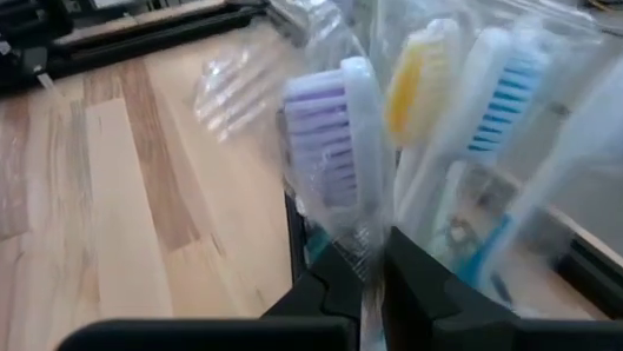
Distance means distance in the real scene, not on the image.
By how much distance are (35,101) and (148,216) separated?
290 millimetres

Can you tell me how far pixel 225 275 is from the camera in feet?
0.90

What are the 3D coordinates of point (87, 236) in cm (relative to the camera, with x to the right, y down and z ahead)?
(-17.8, 4.8, 31.4)

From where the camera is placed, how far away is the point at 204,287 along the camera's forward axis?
0.27 metres

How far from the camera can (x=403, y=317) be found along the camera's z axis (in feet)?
0.23

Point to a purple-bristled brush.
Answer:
(332,127)

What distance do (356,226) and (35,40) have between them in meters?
0.23

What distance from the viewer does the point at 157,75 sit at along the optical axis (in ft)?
1.66

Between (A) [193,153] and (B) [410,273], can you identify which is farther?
(A) [193,153]

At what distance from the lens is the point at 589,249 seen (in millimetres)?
232

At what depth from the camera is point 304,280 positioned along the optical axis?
0.07 m

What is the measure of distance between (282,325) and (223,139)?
369 millimetres

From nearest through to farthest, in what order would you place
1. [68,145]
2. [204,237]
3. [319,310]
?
[319,310]
[204,237]
[68,145]

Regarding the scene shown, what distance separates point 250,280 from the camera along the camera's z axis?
267 millimetres

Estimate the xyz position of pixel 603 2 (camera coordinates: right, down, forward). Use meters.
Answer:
(1.953, -1.153, 2.426)

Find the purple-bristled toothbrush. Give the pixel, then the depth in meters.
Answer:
(362, 251), 0.086 meters

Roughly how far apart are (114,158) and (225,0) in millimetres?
370

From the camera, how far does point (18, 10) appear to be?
0.670 ft

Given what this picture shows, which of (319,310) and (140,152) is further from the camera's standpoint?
(140,152)
